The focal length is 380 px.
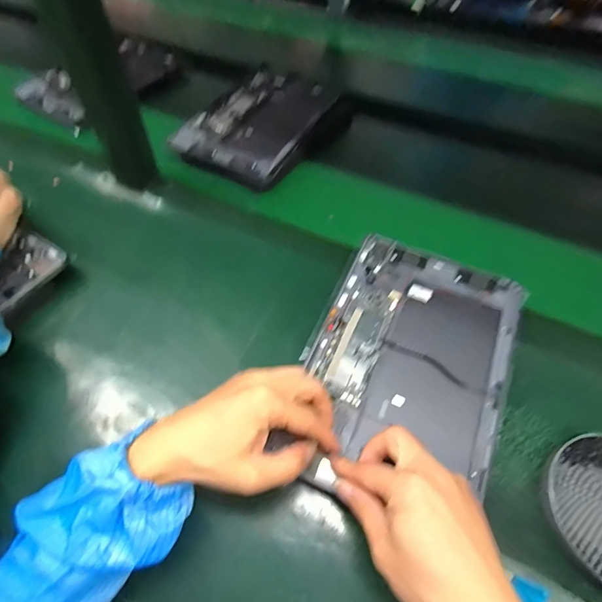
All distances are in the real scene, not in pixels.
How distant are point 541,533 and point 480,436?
0.079m

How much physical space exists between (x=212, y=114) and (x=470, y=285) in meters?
0.452

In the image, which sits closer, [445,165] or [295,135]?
[295,135]

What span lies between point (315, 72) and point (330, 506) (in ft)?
3.129

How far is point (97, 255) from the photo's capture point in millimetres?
435

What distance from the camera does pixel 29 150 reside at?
23.00 inches

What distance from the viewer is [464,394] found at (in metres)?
0.334

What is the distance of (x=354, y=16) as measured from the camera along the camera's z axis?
856 millimetres

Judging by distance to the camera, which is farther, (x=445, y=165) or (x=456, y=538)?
(x=445, y=165)

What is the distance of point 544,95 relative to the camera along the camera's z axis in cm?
92.1

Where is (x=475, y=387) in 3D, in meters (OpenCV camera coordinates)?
(0.154, 0.076, 0.337)

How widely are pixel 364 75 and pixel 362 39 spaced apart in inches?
2.99

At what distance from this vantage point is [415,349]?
14.11 inches

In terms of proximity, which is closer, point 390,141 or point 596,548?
point 596,548

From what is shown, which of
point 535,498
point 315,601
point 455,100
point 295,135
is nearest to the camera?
point 315,601

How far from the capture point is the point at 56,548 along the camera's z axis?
0.235 m

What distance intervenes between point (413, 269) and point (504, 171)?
47.7cm

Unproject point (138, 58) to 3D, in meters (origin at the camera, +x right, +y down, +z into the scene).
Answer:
(-0.311, -0.463, 0.730)

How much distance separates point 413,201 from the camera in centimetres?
53.6

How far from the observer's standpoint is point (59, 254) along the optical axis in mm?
430

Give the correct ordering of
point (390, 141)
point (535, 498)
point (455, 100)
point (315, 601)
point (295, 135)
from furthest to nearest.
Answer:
1. point (455, 100)
2. point (390, 141)
3. point (295, 135)
4. point (535, 498)
5. point (315, 601)

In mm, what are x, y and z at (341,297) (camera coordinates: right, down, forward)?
(41, -4, 385)

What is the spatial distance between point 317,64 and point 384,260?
0.745 metres
